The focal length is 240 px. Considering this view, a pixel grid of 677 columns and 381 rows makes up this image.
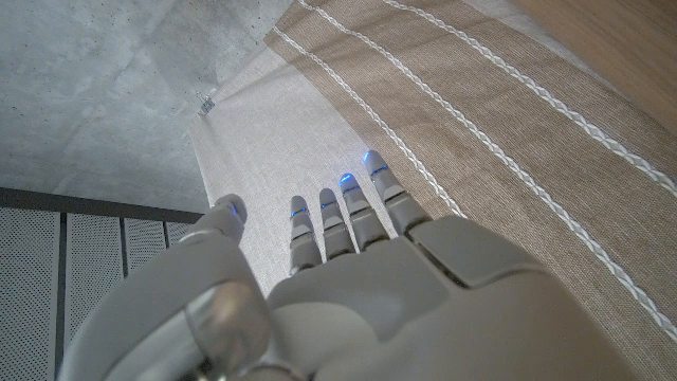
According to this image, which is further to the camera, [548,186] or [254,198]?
[254,198]

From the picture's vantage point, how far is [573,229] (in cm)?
33.4

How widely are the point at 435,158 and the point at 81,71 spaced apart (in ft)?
3.38

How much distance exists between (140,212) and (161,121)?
58.8 centimetres

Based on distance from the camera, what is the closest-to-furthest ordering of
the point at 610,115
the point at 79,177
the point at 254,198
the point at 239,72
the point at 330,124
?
the point at 610,115
the point at 330,124
the point at 254,198
the point at 239,72
the point at 79,177

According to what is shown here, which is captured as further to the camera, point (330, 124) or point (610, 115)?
point (330, 124)

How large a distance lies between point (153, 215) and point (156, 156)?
0.42 metres

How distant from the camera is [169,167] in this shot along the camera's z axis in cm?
114.8

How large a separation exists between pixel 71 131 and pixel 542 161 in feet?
4.42

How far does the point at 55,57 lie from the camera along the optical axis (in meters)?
0.67

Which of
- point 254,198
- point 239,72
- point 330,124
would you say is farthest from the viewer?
point 239,72

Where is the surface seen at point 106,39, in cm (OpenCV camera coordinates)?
(-65.6, -41.5, 68.6)

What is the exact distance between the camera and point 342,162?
20.99 inches

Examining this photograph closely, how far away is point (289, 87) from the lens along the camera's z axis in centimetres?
67.5

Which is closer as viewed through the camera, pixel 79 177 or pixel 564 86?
pixel 564 86

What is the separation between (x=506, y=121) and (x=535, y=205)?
138mm

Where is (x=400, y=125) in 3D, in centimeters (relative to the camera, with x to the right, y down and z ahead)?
(13.8, -13.3, 48.6)

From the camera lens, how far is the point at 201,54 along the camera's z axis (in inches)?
32.17

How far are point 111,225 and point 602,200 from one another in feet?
5.45

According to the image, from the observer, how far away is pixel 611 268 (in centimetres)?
31.1

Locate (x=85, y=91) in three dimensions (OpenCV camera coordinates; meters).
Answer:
(-0.798, -0.309, 0.763)

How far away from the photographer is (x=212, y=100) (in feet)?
2.84

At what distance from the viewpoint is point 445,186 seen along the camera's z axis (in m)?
0.42
